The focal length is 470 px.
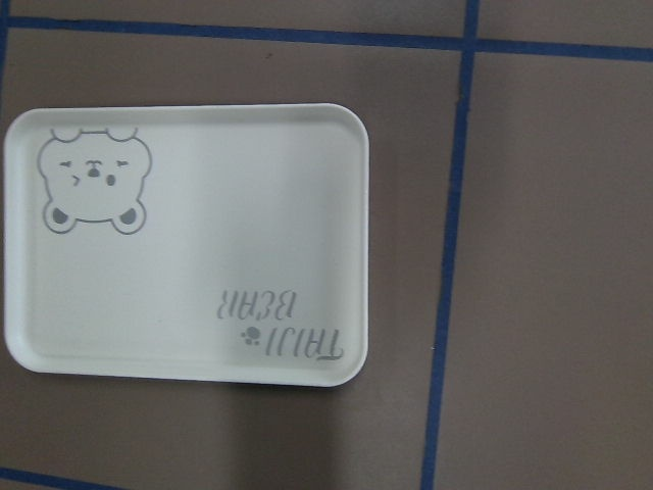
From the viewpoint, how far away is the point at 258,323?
388 millimetres

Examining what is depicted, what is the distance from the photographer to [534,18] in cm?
36.6

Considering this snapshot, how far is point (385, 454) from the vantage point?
0.379 meters

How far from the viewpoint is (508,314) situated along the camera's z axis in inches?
14.51

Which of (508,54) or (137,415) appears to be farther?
(137,415)

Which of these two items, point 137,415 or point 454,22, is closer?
point 454,22

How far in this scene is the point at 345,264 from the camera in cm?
38.0

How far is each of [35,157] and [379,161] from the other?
0.296m

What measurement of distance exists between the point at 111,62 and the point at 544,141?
362 millimetres

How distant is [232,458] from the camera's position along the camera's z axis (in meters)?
0.392

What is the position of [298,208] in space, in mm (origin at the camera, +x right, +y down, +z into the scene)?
(-24, -28, 384)

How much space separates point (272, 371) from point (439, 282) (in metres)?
0.153

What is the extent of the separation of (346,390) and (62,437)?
25.2 centimetres

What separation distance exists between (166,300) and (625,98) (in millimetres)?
398

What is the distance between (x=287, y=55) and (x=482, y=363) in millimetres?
293

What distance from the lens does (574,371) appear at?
0.363m

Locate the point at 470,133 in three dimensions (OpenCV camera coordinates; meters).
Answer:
(0.113, -0.087, 0.371)

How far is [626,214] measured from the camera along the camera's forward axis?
1.178 feet

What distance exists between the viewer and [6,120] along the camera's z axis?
0.414 meters

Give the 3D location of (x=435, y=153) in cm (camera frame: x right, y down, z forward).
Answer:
(8.5, -7.1, 37.4)
